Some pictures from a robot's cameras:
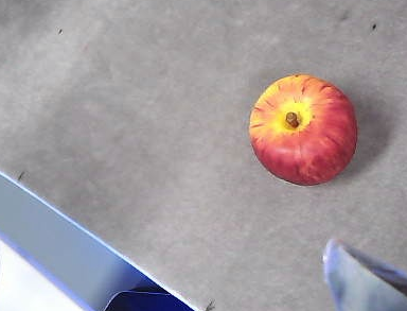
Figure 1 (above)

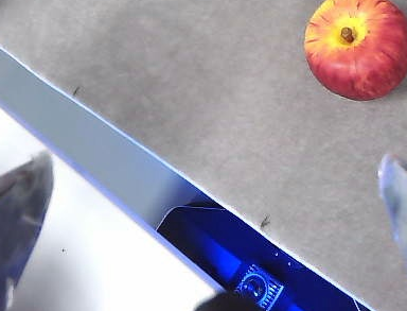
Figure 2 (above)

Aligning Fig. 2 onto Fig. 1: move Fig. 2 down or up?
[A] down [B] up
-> A
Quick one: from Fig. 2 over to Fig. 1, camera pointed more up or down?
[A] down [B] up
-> B
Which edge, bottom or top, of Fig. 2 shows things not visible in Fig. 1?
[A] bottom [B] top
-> A
